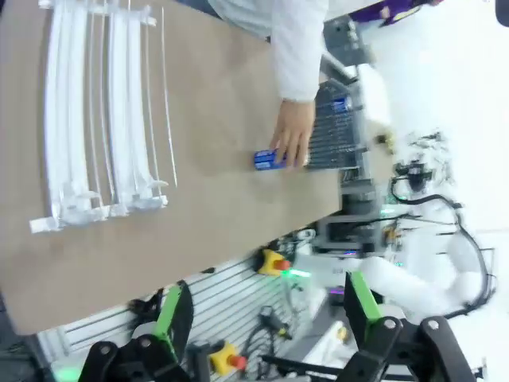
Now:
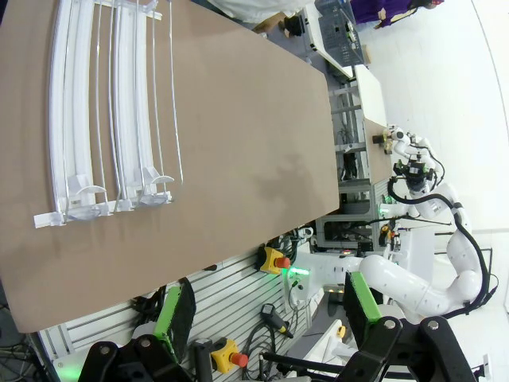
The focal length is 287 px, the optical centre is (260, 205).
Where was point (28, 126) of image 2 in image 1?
[24, 134]
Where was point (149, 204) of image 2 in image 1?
[144, 208]
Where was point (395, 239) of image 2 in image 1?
[397, 239]
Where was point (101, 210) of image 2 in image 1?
[96, 215]
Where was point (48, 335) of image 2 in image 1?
[46, 337]
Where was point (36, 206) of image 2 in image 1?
[32, 212]
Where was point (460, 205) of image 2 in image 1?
[460, 206]
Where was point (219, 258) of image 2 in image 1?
[216, 261]
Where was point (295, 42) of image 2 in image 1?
hidden
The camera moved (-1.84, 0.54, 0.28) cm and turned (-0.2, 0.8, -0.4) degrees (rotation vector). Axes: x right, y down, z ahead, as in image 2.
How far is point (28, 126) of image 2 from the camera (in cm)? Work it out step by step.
Match in image 1: (24, 134)
Lens distortion: too large to triangulate
Depth by eye ≈ 29.1 cm
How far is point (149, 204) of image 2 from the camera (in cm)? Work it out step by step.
Match in image 1: (144, 208)
Lens distortion: too large to triangulate
Depth by eye ≈ 44.4 cm
